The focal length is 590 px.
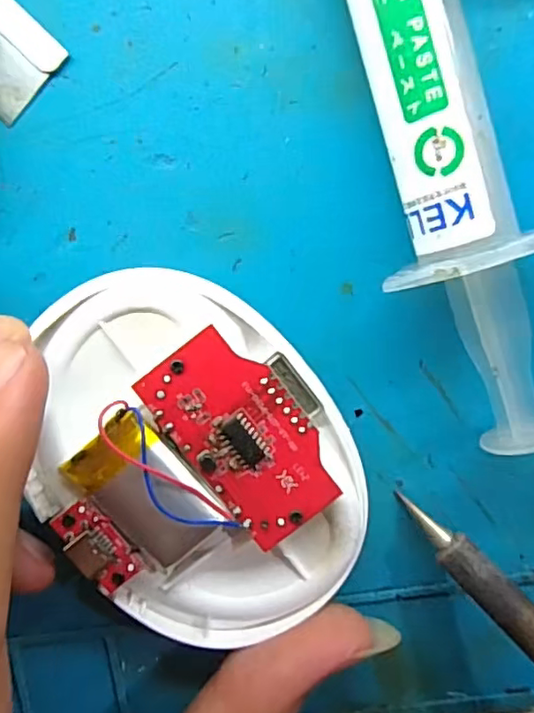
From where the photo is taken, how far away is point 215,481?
4.53 inches

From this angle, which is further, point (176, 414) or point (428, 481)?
point (428, 481)

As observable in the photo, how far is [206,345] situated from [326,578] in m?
0.057

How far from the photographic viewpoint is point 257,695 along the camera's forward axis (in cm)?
11.6

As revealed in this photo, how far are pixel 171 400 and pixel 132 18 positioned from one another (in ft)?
0.253

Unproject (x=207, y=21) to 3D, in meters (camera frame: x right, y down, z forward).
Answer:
(-0.013, -0.067, 0.118)

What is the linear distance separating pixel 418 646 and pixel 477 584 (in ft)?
0.095

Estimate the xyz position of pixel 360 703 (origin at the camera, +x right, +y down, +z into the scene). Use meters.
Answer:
(0.021, 0.083, 0.143)

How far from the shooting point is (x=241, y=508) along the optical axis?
117 millimetres

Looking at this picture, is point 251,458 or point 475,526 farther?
point 475,526

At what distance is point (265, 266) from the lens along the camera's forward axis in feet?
0.413

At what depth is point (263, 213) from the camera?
0.408 ft

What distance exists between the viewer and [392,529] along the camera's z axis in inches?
5.37

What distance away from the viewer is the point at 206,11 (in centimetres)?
11.7

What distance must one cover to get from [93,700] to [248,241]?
11.5 cm

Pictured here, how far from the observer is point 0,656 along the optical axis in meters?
0.085

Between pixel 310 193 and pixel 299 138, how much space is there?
0.011 meters

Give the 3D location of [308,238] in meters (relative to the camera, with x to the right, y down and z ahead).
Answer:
(0.008, -0.025, 0.125)

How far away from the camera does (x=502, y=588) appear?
0.403 feet
